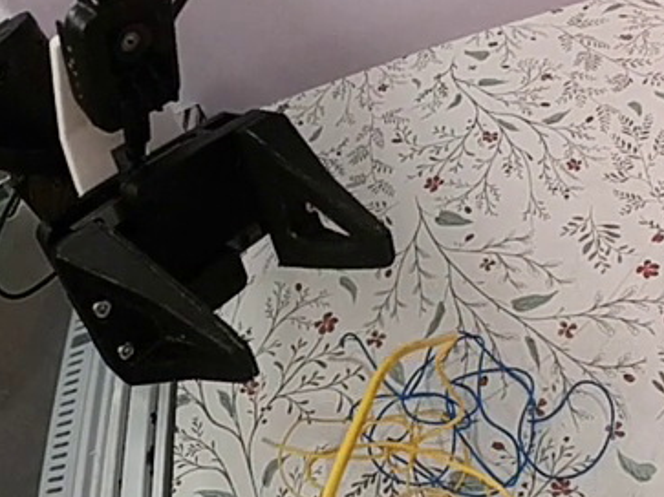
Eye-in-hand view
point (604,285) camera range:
17 inches
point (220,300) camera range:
10 inches
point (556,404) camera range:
15 inches
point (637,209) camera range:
18 inches
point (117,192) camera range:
9 inches
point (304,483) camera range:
16 inches
